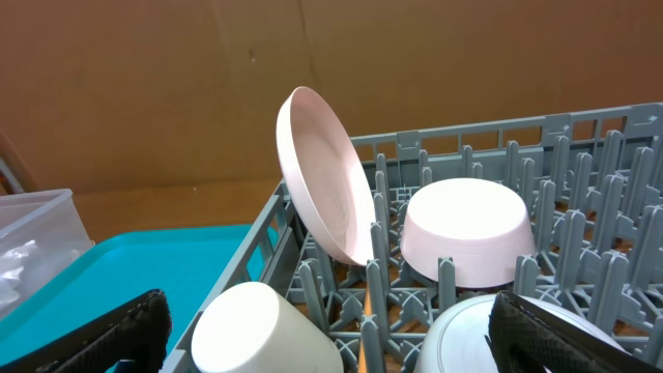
<question>Would the white bowl at <466, 217> be on the left or right hand side of a person facing the camera head-on?</question>
<answer>left</answer>
<question>Were the photo reflected across its vertical midline, where would the white bowl at <466, 217> end up, right or left?</question>
<answer>left</answer>
